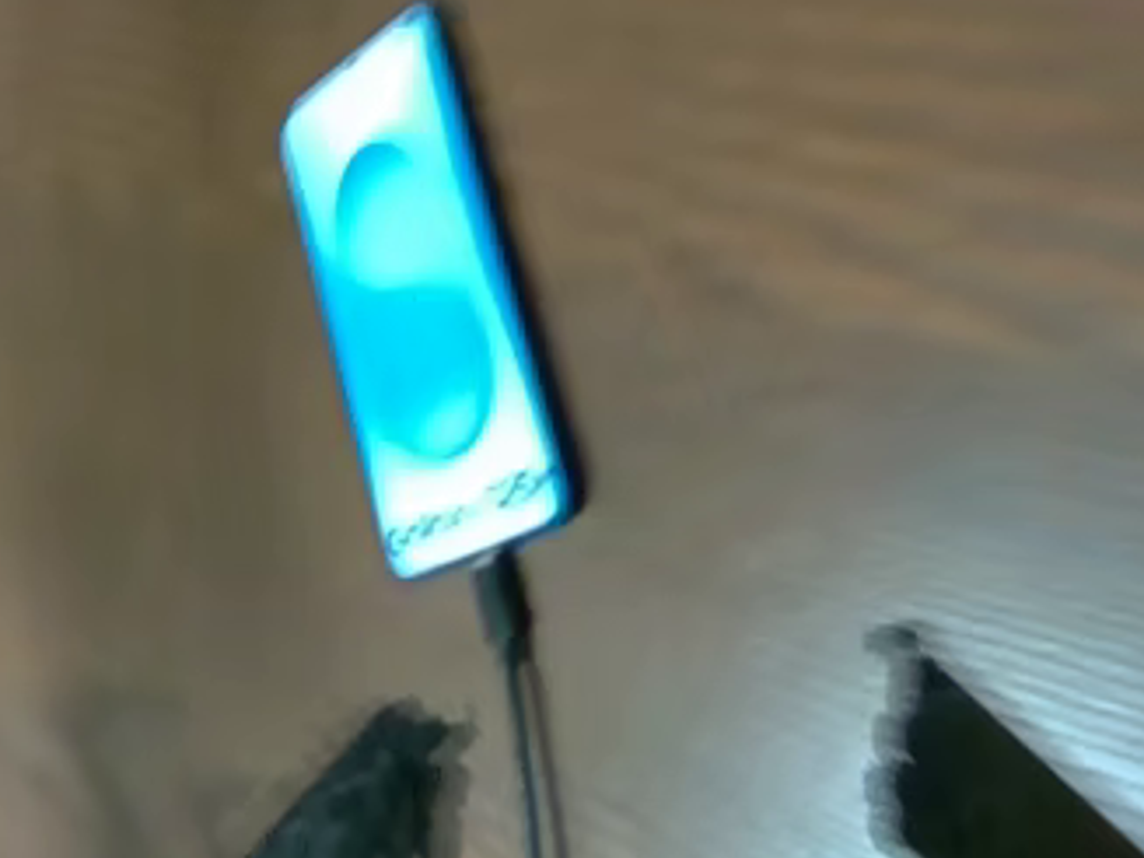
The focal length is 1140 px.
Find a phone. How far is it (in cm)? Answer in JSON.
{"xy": [470, 481], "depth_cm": 32.2}
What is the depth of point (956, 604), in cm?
25.1
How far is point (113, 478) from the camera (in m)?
0.446
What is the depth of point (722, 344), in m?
0.285
